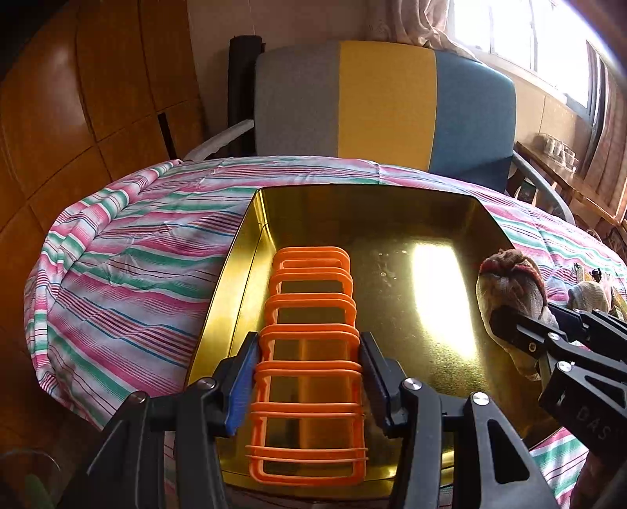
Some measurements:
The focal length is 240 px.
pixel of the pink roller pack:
Not visible.
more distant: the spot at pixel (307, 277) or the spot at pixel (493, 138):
The spot at pixel (493, 138).
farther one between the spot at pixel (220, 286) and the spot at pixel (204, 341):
The spot at pixel (220, 286).
